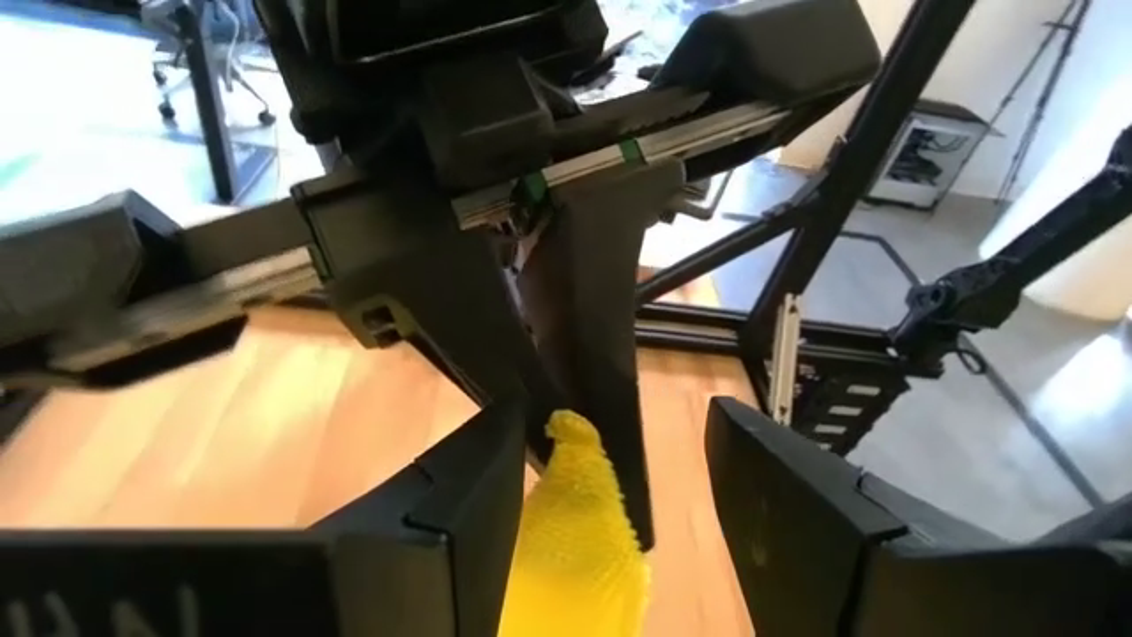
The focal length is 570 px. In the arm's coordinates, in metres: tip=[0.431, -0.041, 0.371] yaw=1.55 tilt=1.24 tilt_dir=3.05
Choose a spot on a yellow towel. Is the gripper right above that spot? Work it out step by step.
Yellow towel: pixel (579, 567)
Going straight down, the gripper lands at: (616, 443)
Offset right in the picture ≈ -0.004 m
Offset up in the picture ≈ -0.017 m
Picture right, in the arm's axes = (cos(yaw), sin(yaw)) = (cos(1.55), sin(1.55)) = (0.021, 1.000)
Picture up, in the arm's axes = (-sin(yaw), cos(yaw)) = (-1.000, 0.021)
Move = offset right × picture right + offset up × picture up = -0.004 × (0.021, 1.000) + (-0.017) × (-1.000, 0.021) = (0.017, -0.004) m
Target = tip + move = (0.431, -0.041) + (0.017, -0.004) = (0.448, -0.045) m
Length of the move = √(0.017² + (-0.004)²) = 0.017 m
Lined up (within 0.02 m)? 0.017 < 0.02, so yes
